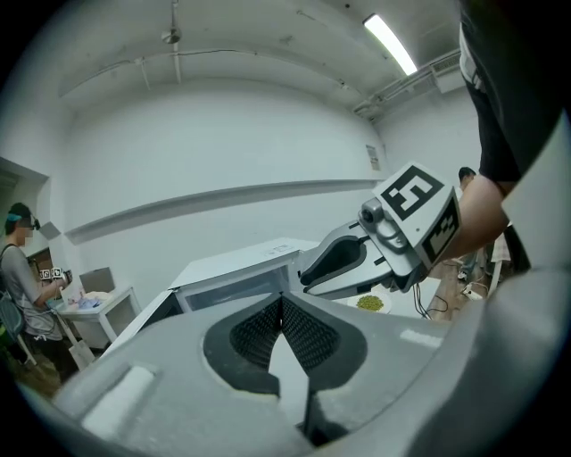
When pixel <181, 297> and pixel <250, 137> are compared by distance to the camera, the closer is pixel <181, 297>.
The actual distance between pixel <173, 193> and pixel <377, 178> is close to 332.5cm.
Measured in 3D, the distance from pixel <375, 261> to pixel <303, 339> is 10.7cm.
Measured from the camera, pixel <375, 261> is 12.6cm away.
